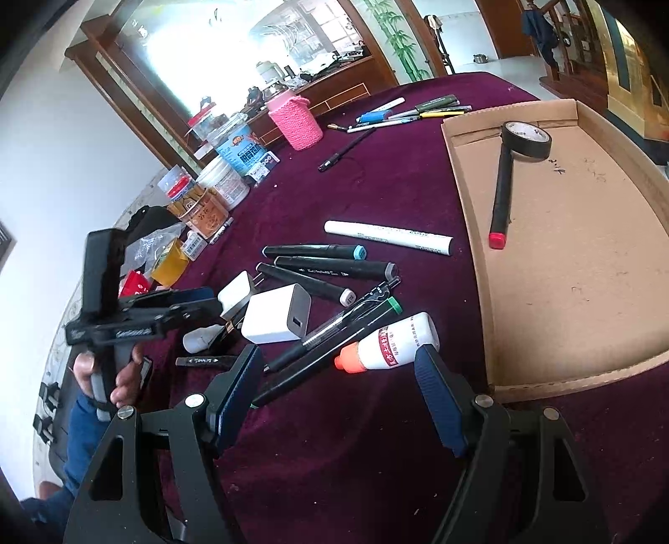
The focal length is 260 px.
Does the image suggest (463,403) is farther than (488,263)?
No

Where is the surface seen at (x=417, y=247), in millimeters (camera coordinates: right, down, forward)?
(67, -30, 206)

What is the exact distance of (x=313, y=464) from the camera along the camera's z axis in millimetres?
145

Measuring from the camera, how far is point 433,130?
323mm

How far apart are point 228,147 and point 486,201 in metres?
0.541

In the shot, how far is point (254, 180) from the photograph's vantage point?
0.525m

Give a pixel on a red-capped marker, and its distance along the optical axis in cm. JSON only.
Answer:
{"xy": [502, 196], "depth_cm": 17.4}

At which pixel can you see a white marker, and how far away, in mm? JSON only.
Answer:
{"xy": [388, 232], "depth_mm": 224}

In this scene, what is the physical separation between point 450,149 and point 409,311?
17.7cm

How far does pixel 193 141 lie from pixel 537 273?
169.1cm

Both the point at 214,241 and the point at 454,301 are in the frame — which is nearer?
the point at 454,301

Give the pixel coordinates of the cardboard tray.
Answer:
(586, 293)

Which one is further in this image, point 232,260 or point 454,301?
point 232,260

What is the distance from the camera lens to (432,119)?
349 mm

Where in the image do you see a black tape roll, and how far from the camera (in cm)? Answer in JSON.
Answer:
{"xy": [526, 140], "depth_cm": 17.1}

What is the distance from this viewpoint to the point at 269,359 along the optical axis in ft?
0.728

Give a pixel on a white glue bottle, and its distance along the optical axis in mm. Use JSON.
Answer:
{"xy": [398, 340], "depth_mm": 148}

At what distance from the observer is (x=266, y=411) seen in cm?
19.0

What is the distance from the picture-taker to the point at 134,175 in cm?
123.5

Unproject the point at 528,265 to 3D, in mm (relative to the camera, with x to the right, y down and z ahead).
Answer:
(136, -12, 145)

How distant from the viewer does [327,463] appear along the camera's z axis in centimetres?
14.3

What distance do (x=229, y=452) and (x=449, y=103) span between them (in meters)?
0.578
